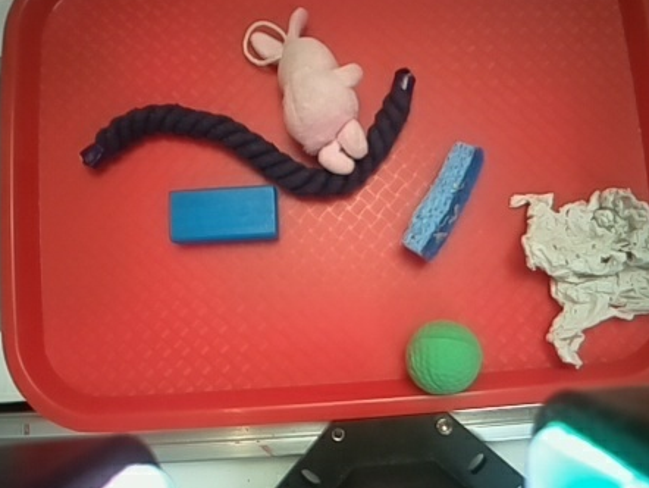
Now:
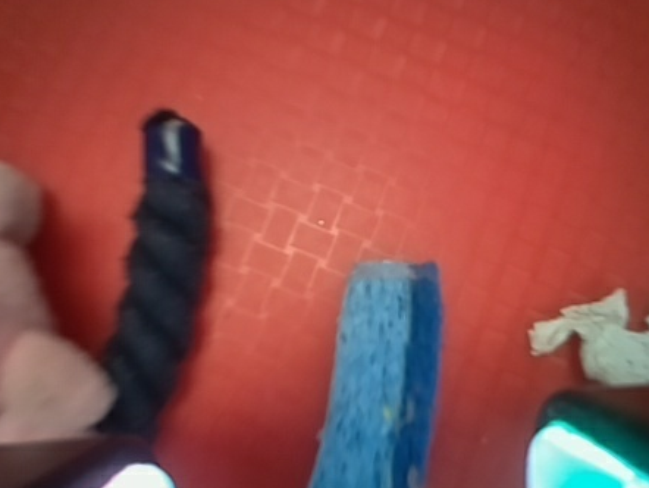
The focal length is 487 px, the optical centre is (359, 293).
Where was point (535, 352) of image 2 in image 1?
[510, 205]
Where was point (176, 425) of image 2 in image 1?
[369, 182]
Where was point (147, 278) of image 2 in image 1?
[385, 122]
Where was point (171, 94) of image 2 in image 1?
[406, 63]
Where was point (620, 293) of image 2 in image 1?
[551, 194]
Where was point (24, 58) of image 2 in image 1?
[352, 27]
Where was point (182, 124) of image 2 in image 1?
[413, 75]
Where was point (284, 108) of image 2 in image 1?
[447, 83]
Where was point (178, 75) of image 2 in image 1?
[411, 57]
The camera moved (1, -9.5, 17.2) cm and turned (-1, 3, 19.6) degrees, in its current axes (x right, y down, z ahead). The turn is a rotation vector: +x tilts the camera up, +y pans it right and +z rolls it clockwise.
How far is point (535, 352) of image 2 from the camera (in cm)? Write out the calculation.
Match in image 1: (510, 205)
Lens distortion: small
Without the rotation = (510, 205) rotated by (1, -3, -19.6) degrees = (444, 157)
Disparity in y = 157 - 352 = -195 px
Pixels from centre = 157 - 293 = -136 px
Depth = (focal length · move down - pixels from centre · move ahead) / disparity = (487 · (-9.5) - (-136) · 17.2) / (-195) = (-4626.5 - (-2339.2)) / (-195) = -2287.3 / (-195) = 11.7 cm
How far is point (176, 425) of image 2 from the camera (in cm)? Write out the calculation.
Match in image 1: (369, 182)
Lens distortion: small
Without the rotation = (369, 182) rotated by (1, -3, -19.6) degrees = (304, 180)
Disparity in y = 180 - 425 = -245 px
Pixels from centre = 180 - 293 = -113 px
Depth = (focal length · move down - pixels from centre · move ahead) / disparity = (487 · (-9.5) - (-113) · 17.2) / (-245) = (-4626.5 - (-1943.6)) / (-245) = -2682.9 / (-245) = 11.0 cm
